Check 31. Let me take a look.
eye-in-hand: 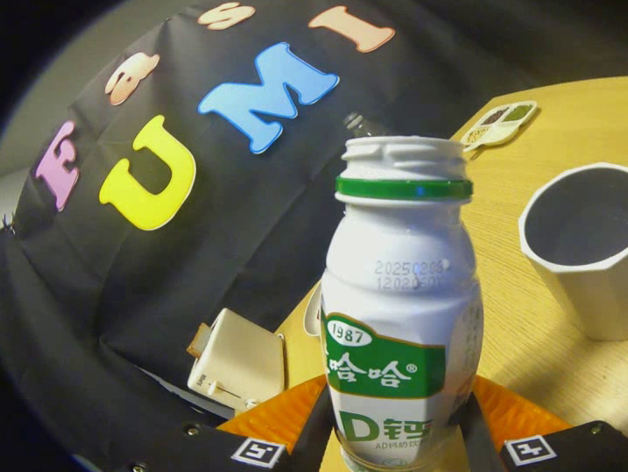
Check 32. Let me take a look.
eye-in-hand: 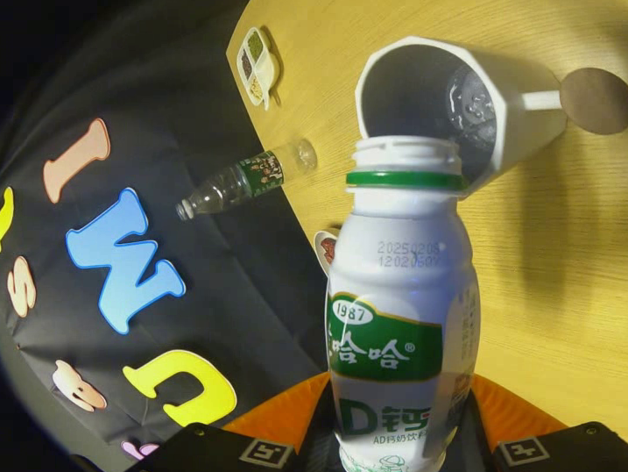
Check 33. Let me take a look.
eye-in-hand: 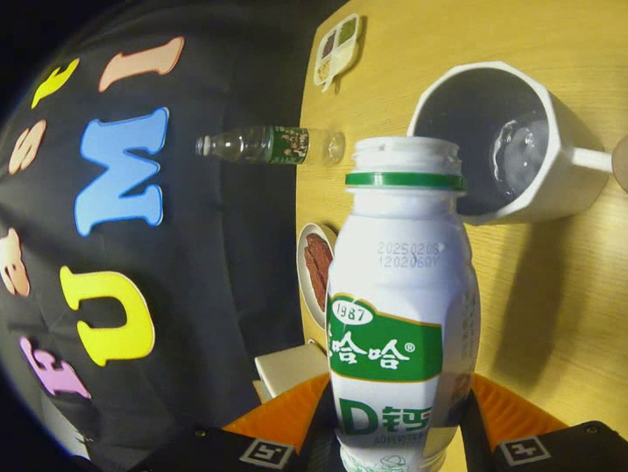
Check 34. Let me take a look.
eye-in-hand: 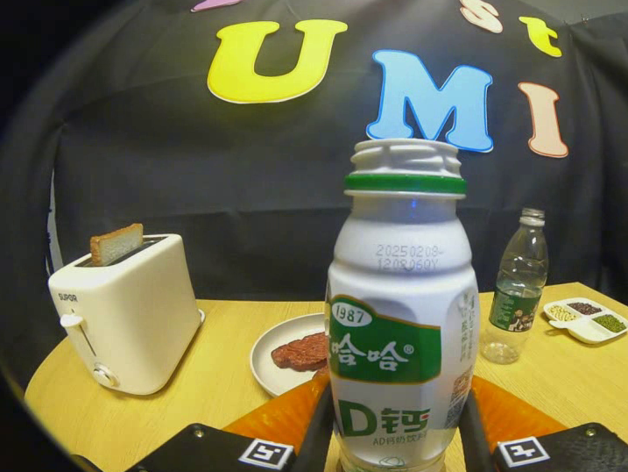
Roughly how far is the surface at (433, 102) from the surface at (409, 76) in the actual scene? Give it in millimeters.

98 millimetres

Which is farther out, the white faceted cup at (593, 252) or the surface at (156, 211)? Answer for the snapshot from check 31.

the surface at (156, 211)

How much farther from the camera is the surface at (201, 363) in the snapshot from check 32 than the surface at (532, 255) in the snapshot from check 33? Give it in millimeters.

530 millimetres

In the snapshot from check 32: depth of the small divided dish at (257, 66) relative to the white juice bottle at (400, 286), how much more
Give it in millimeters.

335 millimetres

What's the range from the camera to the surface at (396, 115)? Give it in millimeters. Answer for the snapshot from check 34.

593 millimetres

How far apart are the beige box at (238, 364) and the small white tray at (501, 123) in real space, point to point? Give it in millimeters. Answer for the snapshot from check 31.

707 millimetres

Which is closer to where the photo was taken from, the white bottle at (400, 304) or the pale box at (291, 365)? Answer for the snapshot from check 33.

the white bottle

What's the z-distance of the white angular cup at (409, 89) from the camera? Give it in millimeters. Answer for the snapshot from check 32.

127 millimetres

